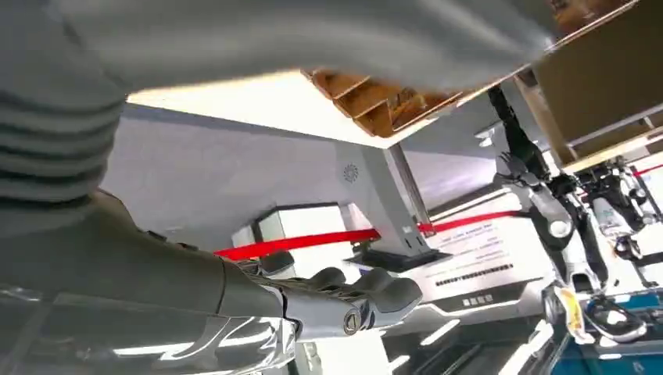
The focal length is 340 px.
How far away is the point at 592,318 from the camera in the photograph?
5.873ft

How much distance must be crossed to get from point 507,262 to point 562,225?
6.14m

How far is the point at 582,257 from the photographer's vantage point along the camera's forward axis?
1.65 meters

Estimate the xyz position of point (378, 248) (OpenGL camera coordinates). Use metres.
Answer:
(0.213, -0.269, -1.577)

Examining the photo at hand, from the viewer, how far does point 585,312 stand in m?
1.81

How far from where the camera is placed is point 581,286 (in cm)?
164.0

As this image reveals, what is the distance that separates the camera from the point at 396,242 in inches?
59.51

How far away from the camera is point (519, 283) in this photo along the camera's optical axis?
22.748ft

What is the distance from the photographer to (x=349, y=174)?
1.69 metres

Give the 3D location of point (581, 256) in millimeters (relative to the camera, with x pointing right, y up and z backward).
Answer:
(1225, -326, -1647)

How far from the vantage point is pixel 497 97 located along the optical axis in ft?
6.92

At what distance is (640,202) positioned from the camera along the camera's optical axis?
347.7 centimetres

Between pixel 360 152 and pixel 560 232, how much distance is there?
1075mm

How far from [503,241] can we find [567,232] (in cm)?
608.6

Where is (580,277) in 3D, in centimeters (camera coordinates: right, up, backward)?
(122.8, -43.3, -165.5)
